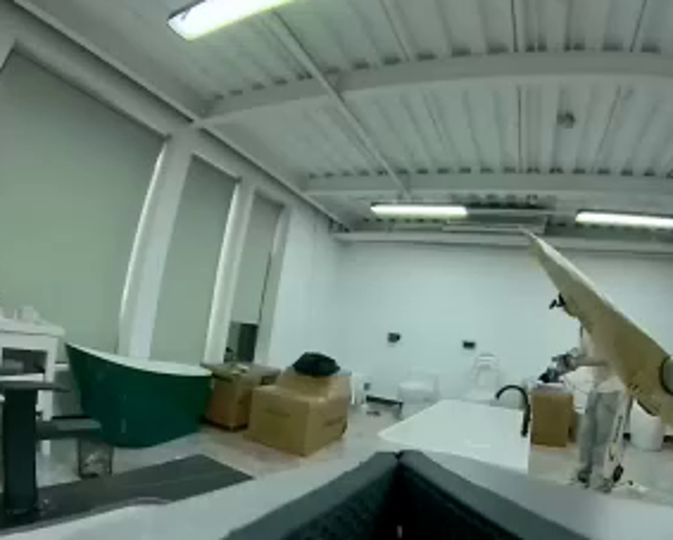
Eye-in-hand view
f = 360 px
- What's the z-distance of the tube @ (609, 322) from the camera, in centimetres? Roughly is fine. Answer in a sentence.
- The camera sees the tube @ (609, 322) at a depth of 20 cm.
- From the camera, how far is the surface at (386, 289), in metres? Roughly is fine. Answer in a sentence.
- Relative to the camera, the surface at (386, 289) sits at a depth of 5.22 m.
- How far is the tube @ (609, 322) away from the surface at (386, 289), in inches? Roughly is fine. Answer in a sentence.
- The real-world distance between the tube @ (609, 322) and the surface at (386, 289) is approximately 199 in.
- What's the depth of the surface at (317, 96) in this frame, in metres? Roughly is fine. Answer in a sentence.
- From the viewpoint of this photo, the surface at (317, 96) is 2.60 m away.
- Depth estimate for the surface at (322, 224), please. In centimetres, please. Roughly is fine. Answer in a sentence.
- Along the camera's viewing axis, the surface at (322, 224) is 535 cm out.
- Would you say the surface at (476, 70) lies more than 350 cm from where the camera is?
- No.
